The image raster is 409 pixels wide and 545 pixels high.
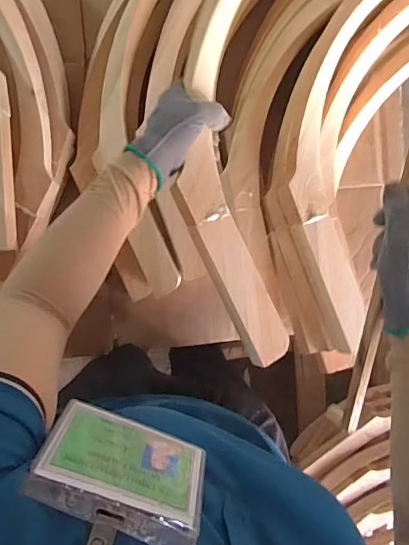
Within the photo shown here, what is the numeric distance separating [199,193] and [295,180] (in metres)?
0.15

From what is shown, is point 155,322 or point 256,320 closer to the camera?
point 256,320

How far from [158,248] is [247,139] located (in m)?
0.20

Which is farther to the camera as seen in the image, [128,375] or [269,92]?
[269,92]

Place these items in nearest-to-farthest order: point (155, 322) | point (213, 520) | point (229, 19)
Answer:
point (213, 520)
point (229, 19)
point (155, 322)

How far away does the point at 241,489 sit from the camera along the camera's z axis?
30.0 cm

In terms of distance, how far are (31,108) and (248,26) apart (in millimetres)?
371

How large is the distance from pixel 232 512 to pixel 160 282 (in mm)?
413

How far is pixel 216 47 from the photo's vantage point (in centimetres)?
49.5

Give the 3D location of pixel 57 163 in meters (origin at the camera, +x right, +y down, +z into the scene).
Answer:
(-0.217, -0.162, 0.635)

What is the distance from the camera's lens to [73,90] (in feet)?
2.29

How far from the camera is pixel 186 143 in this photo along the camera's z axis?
0.46 metres

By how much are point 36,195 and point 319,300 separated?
414mm

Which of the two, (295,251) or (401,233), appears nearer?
(401,233)

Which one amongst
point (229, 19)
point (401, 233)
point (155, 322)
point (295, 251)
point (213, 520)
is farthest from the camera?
point (155, 322)

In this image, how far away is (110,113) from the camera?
0.63 metres

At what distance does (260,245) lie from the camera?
2.065ft

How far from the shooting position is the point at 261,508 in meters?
0.29

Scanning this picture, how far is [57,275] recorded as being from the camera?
399mm

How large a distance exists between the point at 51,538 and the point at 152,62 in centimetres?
62.8

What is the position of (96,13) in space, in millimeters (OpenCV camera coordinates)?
(-176, -422, 699)

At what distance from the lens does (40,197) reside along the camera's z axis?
0.60 meters

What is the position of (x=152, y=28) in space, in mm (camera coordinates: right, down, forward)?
(-78, -362, 639)
